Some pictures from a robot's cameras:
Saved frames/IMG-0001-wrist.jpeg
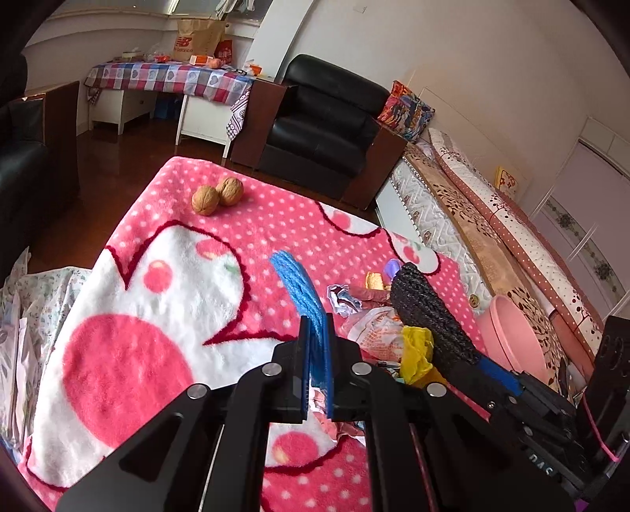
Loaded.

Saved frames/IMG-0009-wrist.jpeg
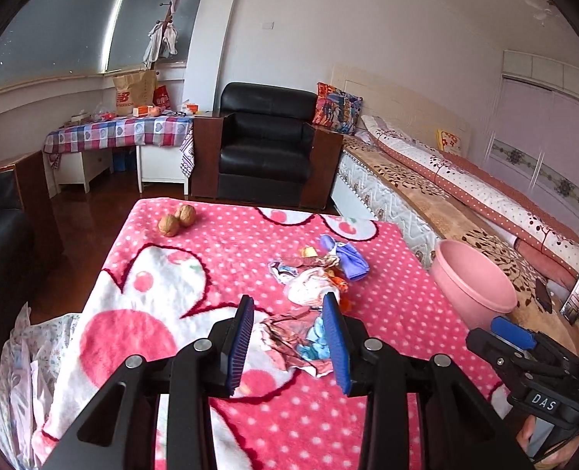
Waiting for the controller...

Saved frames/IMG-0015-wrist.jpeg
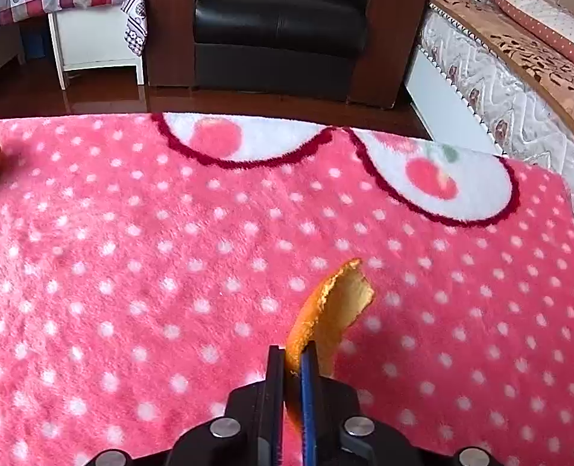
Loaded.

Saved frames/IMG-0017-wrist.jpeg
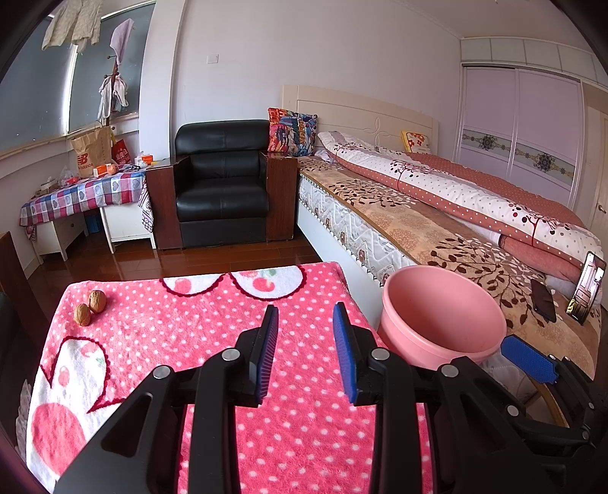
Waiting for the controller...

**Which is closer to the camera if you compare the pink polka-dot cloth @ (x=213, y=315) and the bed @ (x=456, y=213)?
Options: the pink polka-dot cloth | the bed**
the pink polka-dot cloth

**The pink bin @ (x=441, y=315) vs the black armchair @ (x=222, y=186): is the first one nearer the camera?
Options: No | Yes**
Yes

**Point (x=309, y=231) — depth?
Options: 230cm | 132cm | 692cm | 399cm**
132cm

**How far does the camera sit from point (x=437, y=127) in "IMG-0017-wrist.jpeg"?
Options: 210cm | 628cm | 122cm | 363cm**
210cm

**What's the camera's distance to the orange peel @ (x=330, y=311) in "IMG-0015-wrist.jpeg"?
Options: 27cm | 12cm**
12cm

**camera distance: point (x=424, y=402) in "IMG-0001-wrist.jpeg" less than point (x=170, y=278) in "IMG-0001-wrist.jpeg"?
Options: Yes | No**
Yes

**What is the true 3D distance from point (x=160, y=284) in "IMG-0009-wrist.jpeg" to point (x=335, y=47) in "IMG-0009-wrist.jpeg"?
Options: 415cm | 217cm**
217cm

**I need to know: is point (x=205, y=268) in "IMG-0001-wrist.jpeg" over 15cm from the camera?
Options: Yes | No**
Yes

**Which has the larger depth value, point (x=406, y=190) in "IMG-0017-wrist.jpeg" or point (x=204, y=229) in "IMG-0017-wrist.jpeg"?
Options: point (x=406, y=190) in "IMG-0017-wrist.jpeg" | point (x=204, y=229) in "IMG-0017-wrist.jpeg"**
point (x=204, y=229) in "IMG-0017-wrist.jpeg"

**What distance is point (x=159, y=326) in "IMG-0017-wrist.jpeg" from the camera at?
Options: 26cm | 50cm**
26cm

